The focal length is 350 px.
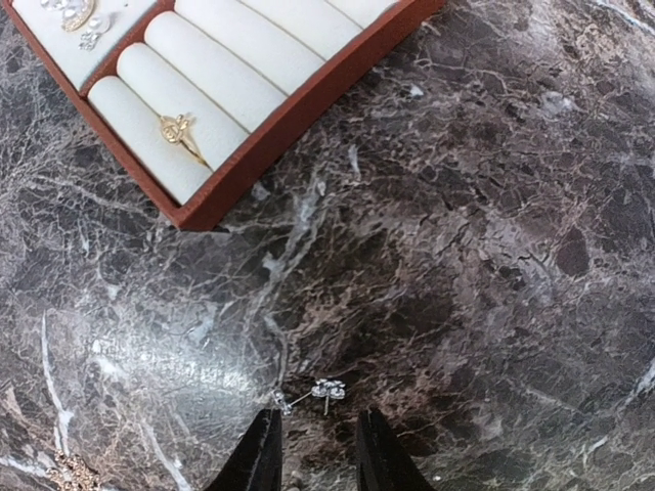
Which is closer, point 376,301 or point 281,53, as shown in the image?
point 281,53

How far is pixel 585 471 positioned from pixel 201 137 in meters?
0.197

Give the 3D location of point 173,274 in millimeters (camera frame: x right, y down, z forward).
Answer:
(-48, 9, 109)

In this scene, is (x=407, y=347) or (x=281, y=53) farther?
(x=407, y=347)

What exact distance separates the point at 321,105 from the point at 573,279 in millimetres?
104

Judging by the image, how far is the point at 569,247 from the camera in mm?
101

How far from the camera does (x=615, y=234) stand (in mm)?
99

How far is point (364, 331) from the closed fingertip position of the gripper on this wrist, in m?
0.032

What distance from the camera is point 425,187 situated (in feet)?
0.341

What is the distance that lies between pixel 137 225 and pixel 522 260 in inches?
5.13

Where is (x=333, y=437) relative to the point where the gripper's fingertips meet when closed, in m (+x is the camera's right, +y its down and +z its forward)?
(0.005, 0.013, 0.014)

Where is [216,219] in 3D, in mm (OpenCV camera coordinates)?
(-30, -8, 102)

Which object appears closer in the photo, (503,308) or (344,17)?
(344,17)

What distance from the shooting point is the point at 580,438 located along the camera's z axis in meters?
0.101

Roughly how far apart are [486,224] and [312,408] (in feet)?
0.270

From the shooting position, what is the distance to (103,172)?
11.1 centimetres

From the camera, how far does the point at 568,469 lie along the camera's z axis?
0.334 feet

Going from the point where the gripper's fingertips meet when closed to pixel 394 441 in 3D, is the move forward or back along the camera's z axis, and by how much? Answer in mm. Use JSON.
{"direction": "back", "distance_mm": 19}

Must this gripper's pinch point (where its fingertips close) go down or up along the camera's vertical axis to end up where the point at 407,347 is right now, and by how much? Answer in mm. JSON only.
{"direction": "up", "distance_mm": 20}

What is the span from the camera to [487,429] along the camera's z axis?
0.341ft

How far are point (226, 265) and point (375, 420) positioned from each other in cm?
6.4

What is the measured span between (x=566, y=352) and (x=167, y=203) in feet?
0.460

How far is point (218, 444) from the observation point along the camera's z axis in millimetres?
110

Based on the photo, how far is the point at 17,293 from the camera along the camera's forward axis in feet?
0.377

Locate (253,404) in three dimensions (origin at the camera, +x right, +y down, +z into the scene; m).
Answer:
(-0.022, 0.053, 0.109)
